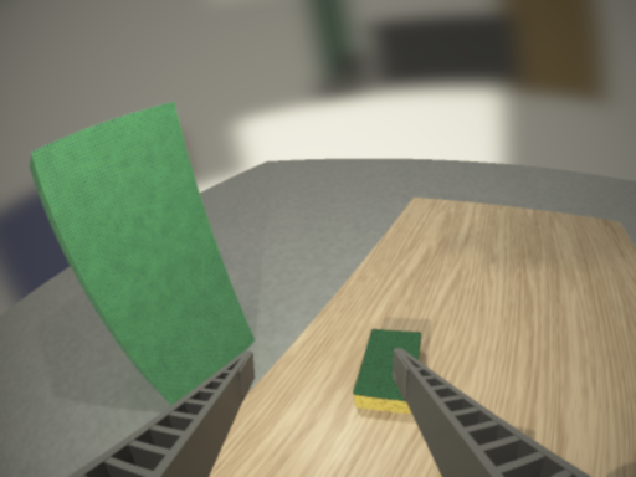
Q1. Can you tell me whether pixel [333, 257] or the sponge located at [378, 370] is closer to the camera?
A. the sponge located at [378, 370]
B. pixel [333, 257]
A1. A. the sponge located at [378, 370]

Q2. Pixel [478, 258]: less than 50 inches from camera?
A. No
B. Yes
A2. B. Yes

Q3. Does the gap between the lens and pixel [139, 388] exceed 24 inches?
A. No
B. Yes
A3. B. Yes

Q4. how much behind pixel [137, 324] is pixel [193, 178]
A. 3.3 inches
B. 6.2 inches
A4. B. 6.2 inches

